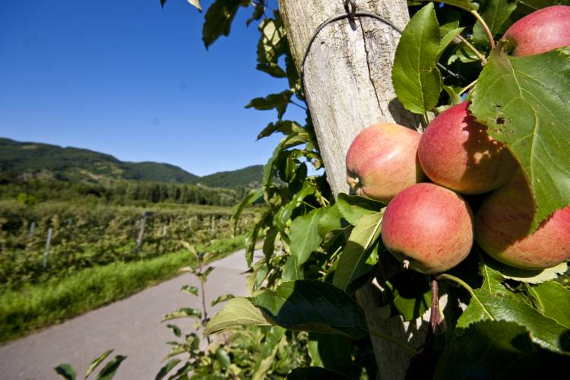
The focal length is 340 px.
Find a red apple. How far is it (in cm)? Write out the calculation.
Location: (463, 153)
Edge pixels: (426, 128), (505, 182)
Size in the image = sqrt((505 - 426)^2 + (182 - 128)^2) = 96 px
Actual size: about 6.4 cm
Depth = focal length * actual size / size in the image = 340 * 6.4 / 96 = 22.7 cm
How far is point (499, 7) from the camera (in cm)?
35.5
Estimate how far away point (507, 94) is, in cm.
20.5
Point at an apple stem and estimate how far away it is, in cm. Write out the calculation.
Location: (484, 27)
Edge pixels: (474, 11), (494, 47)
Size in the image = sqrt((494 - 474)^2 + (47 - 11)^2) = 41 px
Actual size: about 3.4 cm
Depth = focal length * actual size / size in the image = 340 * 3.4 / 41 = 28.2 cm
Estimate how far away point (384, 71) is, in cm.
32.2
